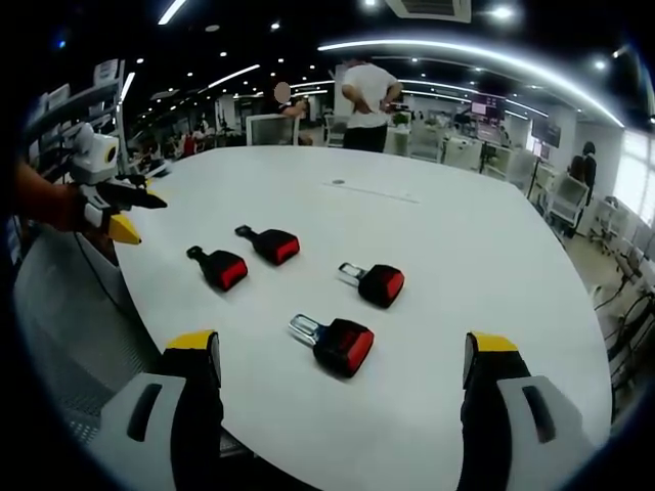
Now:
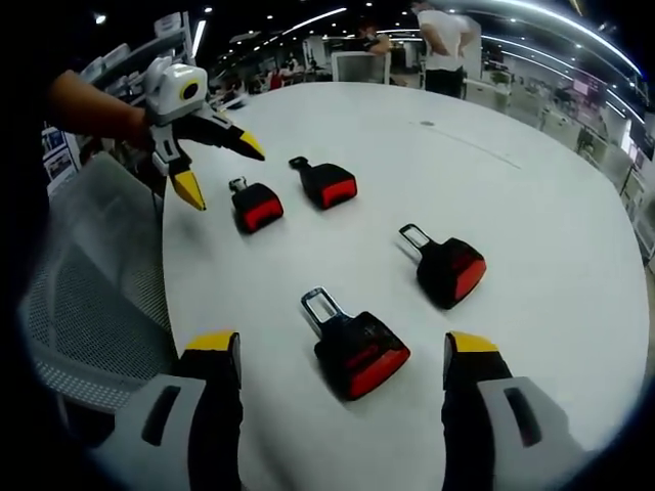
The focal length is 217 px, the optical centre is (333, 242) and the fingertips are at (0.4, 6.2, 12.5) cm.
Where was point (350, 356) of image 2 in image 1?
[339, 344]
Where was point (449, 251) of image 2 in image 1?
[376, 272]
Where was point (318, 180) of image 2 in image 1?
[268, 243]
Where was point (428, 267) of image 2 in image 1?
[365, 285]
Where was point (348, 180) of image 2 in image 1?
[293, 240]
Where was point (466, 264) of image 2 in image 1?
[389, 278]
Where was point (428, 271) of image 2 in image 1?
[366, 288]
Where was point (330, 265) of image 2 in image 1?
[297, 300]
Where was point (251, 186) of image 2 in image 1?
[213, 253]
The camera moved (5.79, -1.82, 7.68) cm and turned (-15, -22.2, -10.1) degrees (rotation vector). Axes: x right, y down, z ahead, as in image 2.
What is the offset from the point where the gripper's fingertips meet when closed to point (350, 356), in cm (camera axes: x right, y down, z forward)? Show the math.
Same point in image 1: (339, 344)
Lens distortion: small
Without the rotation = (339, 344) rotated by (15, 22.2, 10.1) degrees = (411, 292)
Disparity in y = 292 − 356 = -64 px
Pixels from centre = 292 − 242 = 50 px
Depth = (focal length × move down − pixels from centre × move ahead) / disparity = (217 × (-1.82) − 50 × 7.68) / (-64) = (-394.94 − 384) / (-64) = -778.94 / (-64) = 12.2 cm
Right of the camera ≈ 1.0 cm
Down from the camera ≈ 7.2 cm
From the fingertips = (right, down, depth) − fingertips = (1.0, 7.2, 12.2) − (0.4, 6.2, 12.5) = (0.6, 1.0, -0.3) cm
Between the fingers? yes
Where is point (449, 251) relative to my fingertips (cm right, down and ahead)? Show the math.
Same point in image 1: (376, 272)
Lens distortion: too large to triangulate
Estimated depth ≈ 15.7 cm
Right of the camera ≈ 9.3 cm
Down from the camera ≈ 0.7 cm
From the fingertips = (right, down, depth) − fingertips = (9.3, 0.7, 15.7) − (0.4, 6.2, 12.5) = (8.9, -5.5, 3.2) cm
Between the fingers? no
